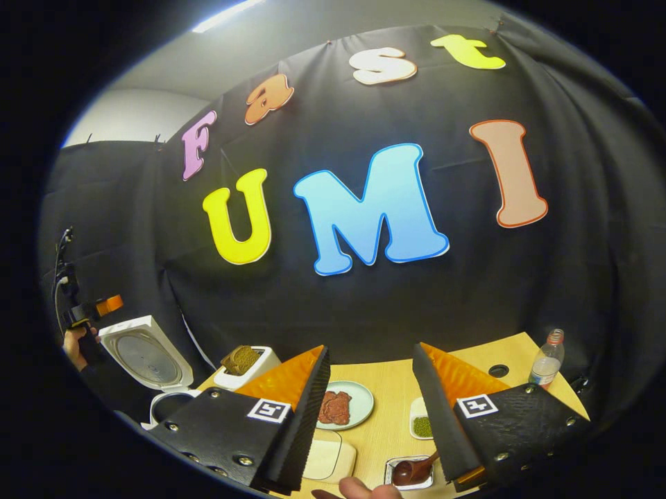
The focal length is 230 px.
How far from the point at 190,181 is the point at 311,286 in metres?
0.673

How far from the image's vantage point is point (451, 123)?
380 millimetres

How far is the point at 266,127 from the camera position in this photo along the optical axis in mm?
575

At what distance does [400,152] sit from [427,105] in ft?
0.573

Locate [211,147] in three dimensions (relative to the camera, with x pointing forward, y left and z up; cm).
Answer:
(65.6, 47.5, 42.8)

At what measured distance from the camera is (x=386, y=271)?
1.650 feet

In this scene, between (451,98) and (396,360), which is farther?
(396,360)

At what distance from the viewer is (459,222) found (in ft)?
1.365

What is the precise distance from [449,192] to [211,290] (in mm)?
846

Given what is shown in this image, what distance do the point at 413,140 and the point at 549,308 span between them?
0.614 metres

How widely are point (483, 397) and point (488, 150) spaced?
0.524 m

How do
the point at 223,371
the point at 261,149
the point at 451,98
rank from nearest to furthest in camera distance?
the point at 451,98 < the point at 223,371 < the point at 261,149

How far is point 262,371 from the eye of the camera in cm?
49.6

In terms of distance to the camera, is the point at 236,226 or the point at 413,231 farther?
the point at 236,226

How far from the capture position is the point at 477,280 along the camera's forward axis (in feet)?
1.391

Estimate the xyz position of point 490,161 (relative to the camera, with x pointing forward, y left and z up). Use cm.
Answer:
(36.1, -33.6, 22.7)

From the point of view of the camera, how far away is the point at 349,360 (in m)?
0.605

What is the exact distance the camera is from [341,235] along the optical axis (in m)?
0.528

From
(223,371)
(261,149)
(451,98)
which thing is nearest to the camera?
(451,98)

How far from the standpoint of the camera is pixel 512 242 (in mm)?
374

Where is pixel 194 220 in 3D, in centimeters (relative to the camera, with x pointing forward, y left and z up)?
(71.6, 53.1, 12.3)

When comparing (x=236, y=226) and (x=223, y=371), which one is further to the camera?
(x=236, y=226)

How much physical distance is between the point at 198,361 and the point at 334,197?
1.036 m
